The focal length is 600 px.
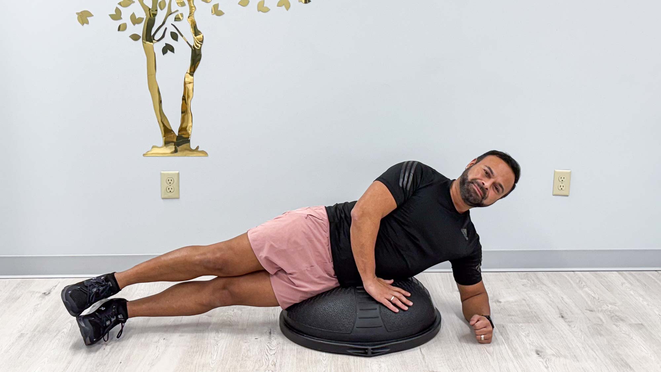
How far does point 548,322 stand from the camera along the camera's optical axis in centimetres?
231

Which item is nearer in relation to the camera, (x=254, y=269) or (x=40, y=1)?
(x=254, y=269)

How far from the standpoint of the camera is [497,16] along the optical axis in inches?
104

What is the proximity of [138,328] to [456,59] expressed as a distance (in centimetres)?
174

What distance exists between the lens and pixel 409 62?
266cm

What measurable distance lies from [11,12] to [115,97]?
0.54 metres

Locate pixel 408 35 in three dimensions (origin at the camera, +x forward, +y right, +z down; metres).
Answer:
(2.64, 0.34, -0.67)

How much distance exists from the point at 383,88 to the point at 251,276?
41.9 inches

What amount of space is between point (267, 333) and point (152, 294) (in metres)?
0.64

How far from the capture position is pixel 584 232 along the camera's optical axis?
2871 mm

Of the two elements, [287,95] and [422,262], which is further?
[287,95]

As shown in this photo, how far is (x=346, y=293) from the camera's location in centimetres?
212

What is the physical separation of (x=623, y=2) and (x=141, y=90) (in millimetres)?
2173

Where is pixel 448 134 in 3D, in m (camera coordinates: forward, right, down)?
(2.74, 0.54, -0.24)

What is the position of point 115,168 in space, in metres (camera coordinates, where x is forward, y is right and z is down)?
(2.70, -0.97, -0.08)

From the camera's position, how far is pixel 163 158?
2.70 metres

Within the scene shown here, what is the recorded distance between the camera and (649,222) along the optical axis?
288cm

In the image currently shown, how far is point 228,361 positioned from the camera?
1.99 m

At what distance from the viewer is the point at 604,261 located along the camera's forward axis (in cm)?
290

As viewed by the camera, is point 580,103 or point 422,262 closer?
point 422,262

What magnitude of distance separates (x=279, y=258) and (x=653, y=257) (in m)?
1.92
